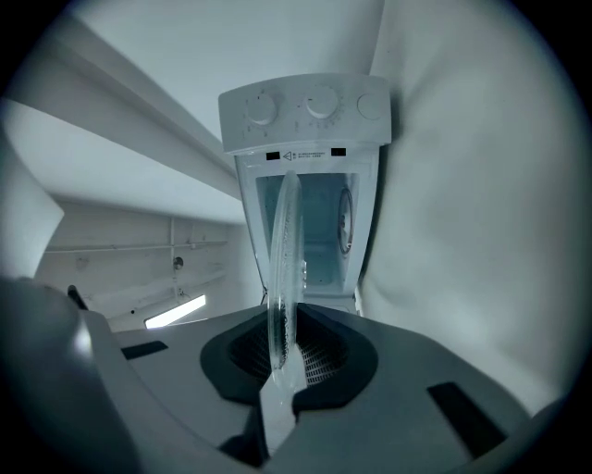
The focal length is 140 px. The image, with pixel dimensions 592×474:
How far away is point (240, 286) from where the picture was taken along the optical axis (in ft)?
11.007

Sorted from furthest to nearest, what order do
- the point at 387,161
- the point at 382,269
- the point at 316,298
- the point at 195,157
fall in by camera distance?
the point at 195,157 > the point at 316,298 > the point at 382,269 > the point at 387,161

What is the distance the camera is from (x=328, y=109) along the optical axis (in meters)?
0.137

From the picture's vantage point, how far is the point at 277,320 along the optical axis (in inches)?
3.35

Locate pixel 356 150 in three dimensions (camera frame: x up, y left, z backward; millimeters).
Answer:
(130, -92, -182)

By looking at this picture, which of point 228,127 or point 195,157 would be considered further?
point 195,157

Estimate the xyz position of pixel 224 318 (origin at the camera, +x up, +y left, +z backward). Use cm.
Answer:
(-5.1, 4.4, -7.5)

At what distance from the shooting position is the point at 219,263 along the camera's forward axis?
11.055 ft

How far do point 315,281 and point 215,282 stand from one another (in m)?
3.746

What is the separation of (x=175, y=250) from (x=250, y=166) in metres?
2.644

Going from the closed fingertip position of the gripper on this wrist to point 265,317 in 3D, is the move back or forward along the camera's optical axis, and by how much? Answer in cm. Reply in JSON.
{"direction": "back", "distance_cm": 2.4}

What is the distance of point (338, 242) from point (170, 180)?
87.4cm

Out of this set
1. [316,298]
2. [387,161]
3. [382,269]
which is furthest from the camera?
[316,298]

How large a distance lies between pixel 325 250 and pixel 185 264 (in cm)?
281.5

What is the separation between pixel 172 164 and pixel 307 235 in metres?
0.668

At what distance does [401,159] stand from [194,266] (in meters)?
3.305

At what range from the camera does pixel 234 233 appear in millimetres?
3432

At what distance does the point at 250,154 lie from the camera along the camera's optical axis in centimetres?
20.3

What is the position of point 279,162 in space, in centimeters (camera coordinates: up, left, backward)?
(12.2, 2.6, -21.2)

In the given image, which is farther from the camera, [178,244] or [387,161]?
[178,244]

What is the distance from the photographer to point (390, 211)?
0.199m

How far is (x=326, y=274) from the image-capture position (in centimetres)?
40.6

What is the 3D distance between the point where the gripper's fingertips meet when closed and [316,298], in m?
0.262

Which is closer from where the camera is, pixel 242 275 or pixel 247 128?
pixel 247 128

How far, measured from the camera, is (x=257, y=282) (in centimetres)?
331.8

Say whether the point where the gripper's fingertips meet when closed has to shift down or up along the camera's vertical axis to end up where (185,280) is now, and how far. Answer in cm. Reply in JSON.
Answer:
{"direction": "down", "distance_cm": 77.0}

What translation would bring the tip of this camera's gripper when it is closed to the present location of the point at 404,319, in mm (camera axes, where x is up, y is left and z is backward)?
(-59, -154, -38)
